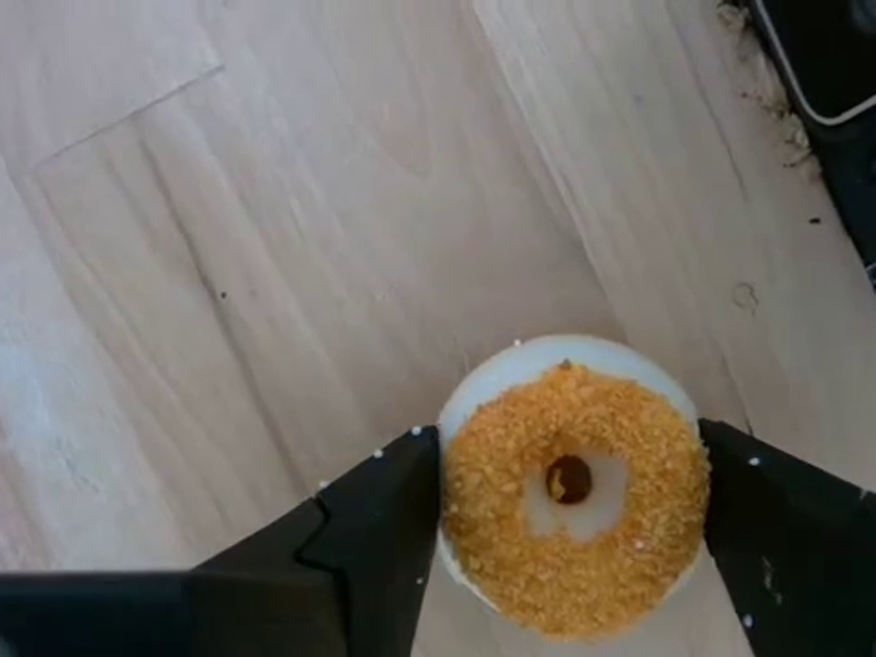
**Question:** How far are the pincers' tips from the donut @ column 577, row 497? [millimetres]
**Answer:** It measures 21 millimetres.

